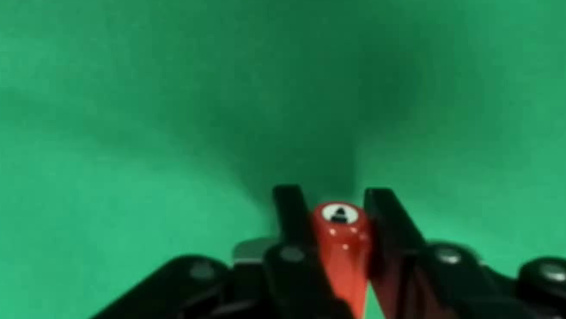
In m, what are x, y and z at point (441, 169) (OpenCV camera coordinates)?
(0.047, 0.003, 0.193)

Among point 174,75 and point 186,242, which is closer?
point 174,75

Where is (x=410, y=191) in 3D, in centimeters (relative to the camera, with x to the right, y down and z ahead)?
(3.8, 1.0, 19.4)

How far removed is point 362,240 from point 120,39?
0.262 ft

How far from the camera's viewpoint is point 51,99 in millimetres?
165

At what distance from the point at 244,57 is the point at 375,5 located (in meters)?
0.037

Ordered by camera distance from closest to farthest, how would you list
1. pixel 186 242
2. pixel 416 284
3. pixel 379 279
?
pixel 416 284, pixel 379 279, pixel 186 242

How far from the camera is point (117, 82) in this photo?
0.166 meters

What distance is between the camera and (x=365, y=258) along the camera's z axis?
156mm

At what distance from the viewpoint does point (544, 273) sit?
125 millimetres

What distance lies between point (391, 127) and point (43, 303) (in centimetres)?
11.8

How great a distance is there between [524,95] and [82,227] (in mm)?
133

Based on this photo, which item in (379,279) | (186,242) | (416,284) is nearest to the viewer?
(416,284)

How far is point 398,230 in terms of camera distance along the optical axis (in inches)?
5.73

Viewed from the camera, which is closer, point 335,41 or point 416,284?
point 416,284

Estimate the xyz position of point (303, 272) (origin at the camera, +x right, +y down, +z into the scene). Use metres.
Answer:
(0.004, 0.022, 0.123)

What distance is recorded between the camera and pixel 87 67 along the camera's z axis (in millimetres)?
163

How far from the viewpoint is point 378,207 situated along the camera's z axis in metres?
0.158

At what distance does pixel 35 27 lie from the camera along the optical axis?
157 millimetres

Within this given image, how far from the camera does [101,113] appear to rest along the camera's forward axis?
16.9 cm

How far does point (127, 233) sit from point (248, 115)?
0.051 metres

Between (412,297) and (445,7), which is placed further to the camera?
(445,7)

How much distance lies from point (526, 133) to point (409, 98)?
0.126 ft
